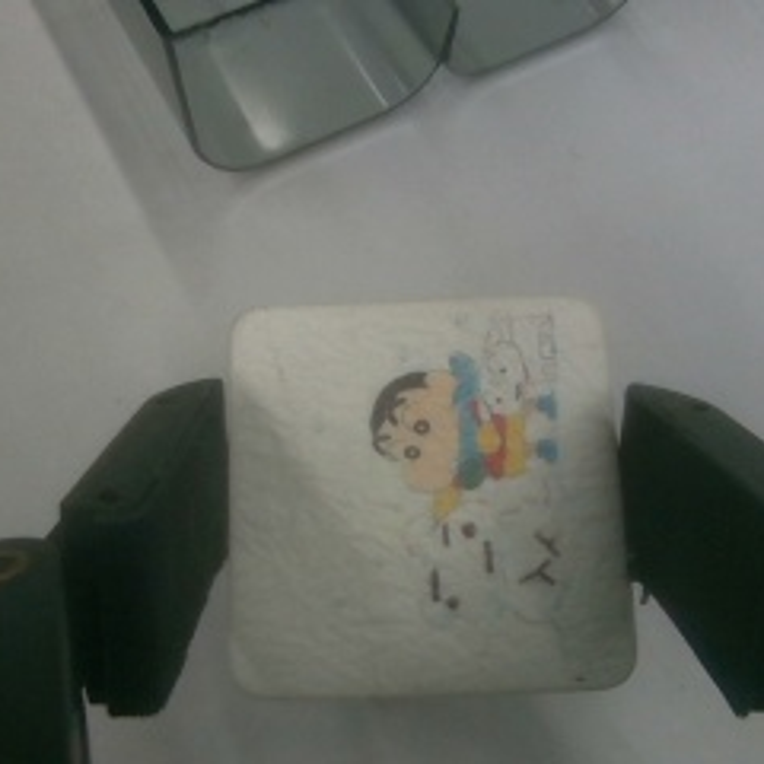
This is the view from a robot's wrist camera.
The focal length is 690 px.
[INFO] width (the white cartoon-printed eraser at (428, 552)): 5.0 cm
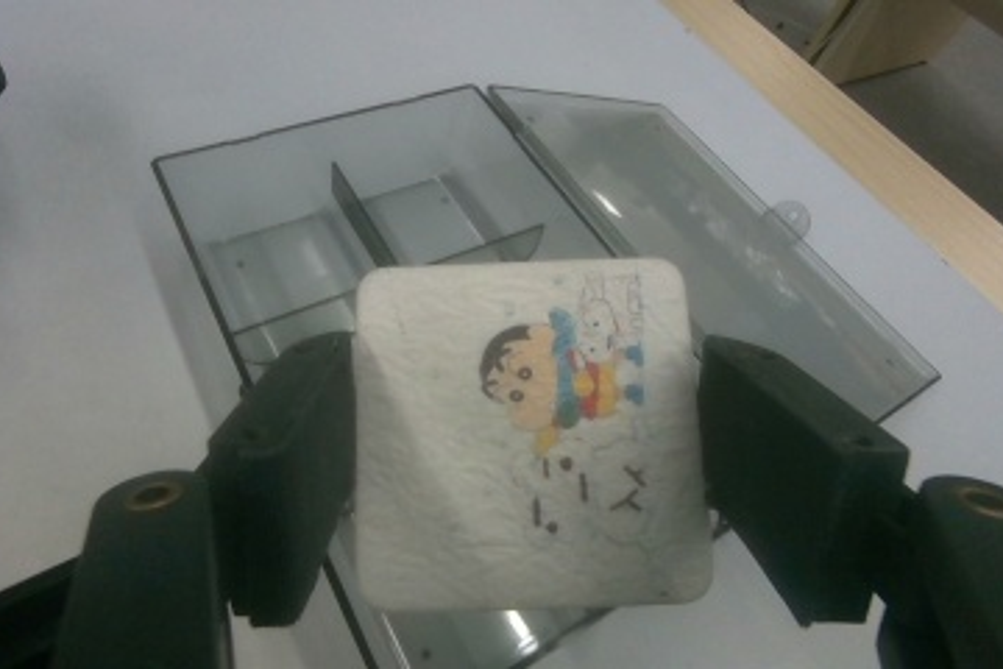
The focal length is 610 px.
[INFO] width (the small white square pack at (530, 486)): 5.0 cm
